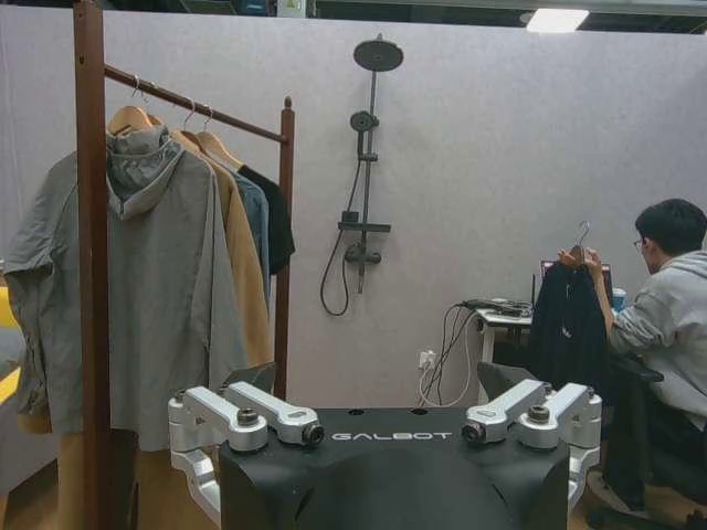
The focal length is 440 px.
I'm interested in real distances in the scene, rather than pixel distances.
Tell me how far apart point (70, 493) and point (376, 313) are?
1.640 m

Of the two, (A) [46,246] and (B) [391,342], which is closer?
(A) [46,246]

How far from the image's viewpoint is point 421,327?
243.9 centimetres

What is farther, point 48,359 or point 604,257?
point 604,257

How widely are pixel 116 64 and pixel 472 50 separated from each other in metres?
1.894

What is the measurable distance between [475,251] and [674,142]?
1.178 meters

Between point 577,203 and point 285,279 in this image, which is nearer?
point 285,279

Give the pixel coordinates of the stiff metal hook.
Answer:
[581,231]

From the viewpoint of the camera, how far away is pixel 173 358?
94.3 centimetres

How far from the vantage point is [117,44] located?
92.38 inches

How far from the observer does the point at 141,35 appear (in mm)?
2337

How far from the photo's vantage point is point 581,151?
2.308m

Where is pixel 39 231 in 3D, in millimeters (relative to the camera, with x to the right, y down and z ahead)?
(-718, -90, 984)

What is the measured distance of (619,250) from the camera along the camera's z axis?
235.2 cm

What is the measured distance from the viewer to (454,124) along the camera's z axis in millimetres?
2322

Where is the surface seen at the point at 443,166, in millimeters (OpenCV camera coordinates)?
(474, -563, 2347)

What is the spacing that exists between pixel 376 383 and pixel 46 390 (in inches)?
67.61

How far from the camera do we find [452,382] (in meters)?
2.463
